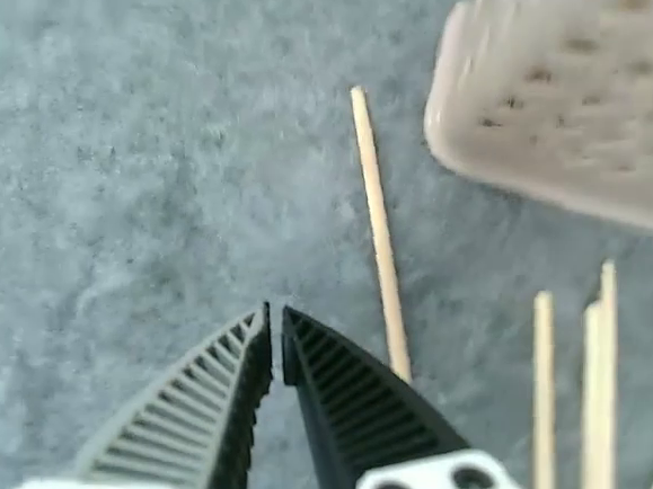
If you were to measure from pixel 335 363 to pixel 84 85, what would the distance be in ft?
0.498

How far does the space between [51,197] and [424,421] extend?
0.156m

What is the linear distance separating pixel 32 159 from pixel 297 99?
0.326 feet

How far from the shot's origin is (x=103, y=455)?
82mm

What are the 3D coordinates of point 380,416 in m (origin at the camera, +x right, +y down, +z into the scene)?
(0.010, 0.031, 0.092)

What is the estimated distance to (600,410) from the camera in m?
0.183

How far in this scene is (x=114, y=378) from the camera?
0.172 metres

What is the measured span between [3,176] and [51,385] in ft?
0.251

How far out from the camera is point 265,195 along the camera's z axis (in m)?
0.190

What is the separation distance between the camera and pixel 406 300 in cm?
18.6

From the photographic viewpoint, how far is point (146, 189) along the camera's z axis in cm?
18.7

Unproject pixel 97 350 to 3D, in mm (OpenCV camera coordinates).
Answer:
(-78, 36, 174)

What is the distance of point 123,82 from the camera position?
0.639 feet

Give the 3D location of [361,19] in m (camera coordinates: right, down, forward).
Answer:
(0.014, -0.090, 0.207)

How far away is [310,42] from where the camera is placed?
204 mm

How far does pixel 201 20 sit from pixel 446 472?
188mm

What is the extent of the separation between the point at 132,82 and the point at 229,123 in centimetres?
4.0

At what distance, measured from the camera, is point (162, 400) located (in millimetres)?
95
